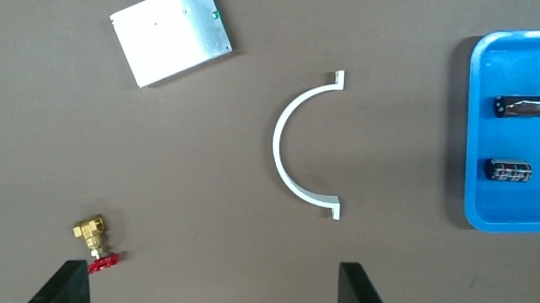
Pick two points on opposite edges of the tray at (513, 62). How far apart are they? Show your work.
Actual size ≈ 26.1 cm
Edge pixels: (525, 31), (525, 231)
Apparent size = 231 - 31 = 200 px
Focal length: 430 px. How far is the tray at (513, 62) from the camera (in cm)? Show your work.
Depth = focal length × actual size / apparent size = 430 × 26.1 / 200 = 56.1 cm
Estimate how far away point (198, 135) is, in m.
0.589
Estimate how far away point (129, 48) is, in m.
0.539
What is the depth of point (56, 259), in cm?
61.9
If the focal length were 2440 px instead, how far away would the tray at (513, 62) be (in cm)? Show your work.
Depth = focal length × actual size / apparent size = 2440 × 26.1 / 200 = 318.4 cm
